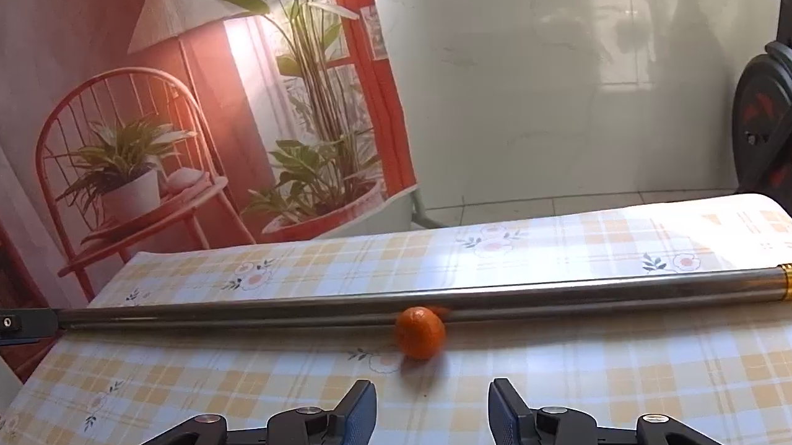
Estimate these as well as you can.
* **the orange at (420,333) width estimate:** 0.038m
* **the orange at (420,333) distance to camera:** 0.341m
